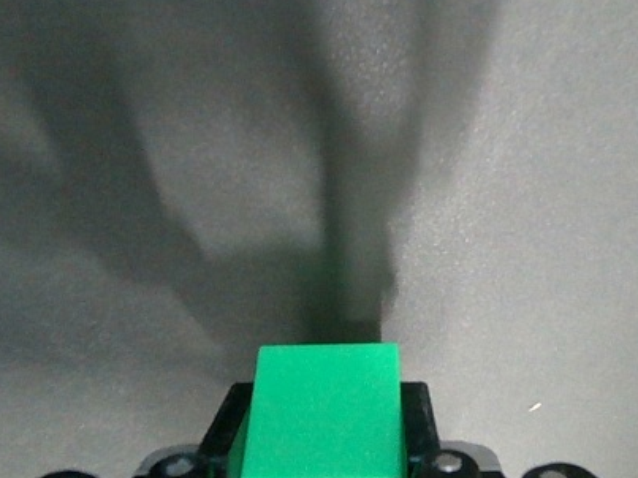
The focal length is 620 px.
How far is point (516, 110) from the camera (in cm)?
13.2
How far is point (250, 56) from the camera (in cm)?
11.7
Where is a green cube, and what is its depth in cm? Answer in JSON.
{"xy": [323, 467], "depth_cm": 12.5}
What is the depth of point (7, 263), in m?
0.144
